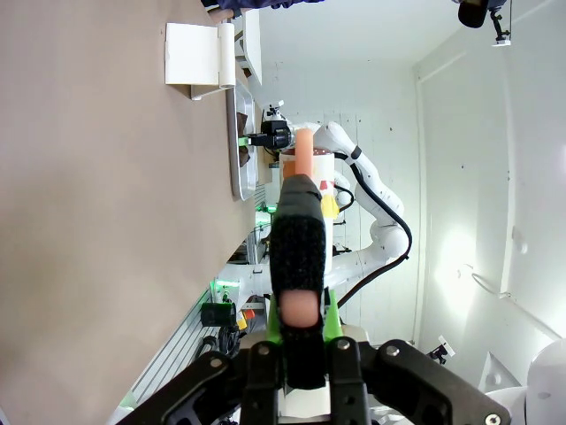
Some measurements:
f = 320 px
Camera-wise, point 506,98 or point 179,81, which is closer?
point 179,81
does point 523,190 exceed 0.8 m in distance from the camera
yep
I'd like to know the distance between point 485,180 and point 517,59.
approximately 1.10 m
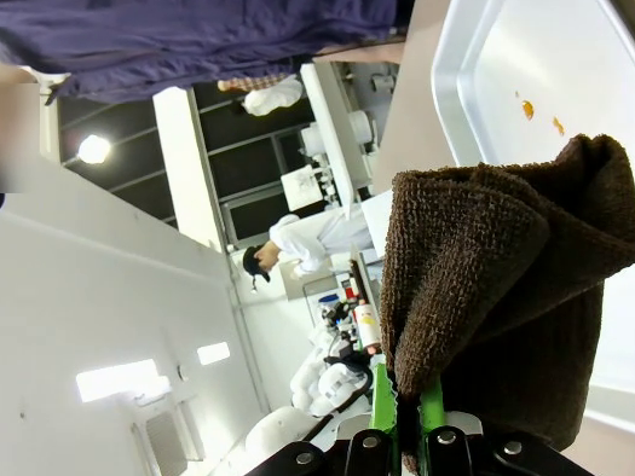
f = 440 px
Camera-wise, point 235,239 or point 116,417, which is closer?
point 116,417
does point 311,247 exceed 6 m in distance from the camera
nope
I'd like to know the distance between point 162,436 and point 82,414.
approximately 0.91 m
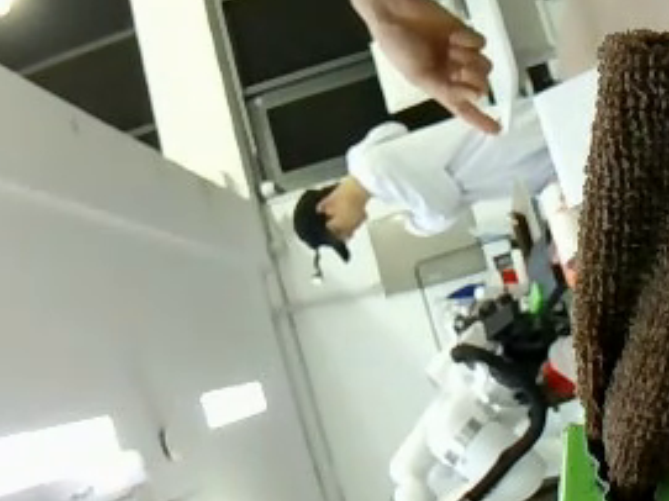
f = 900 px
Camera-wise, point 235,267 or point 430,181, which is closer?
point 430,181
does point 336,297 exceed 4.2 m in distance from the camera
yep
I'd like to know the distance between point 408,250 and point 183,371.
approximately 2.15 m
